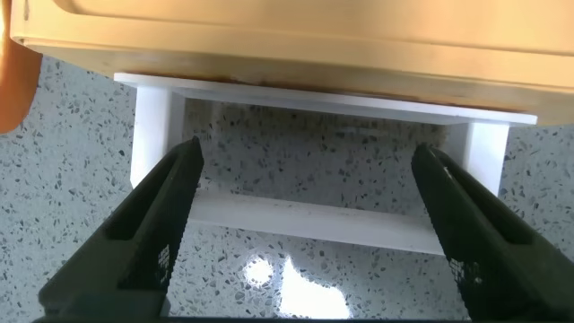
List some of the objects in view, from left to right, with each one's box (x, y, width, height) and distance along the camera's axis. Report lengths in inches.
1. yellow plastic bin: [12, 0, 562, 124]; 2.9 in
2. white plastic frame: [115, 74, 422, 181]; 4.3 in

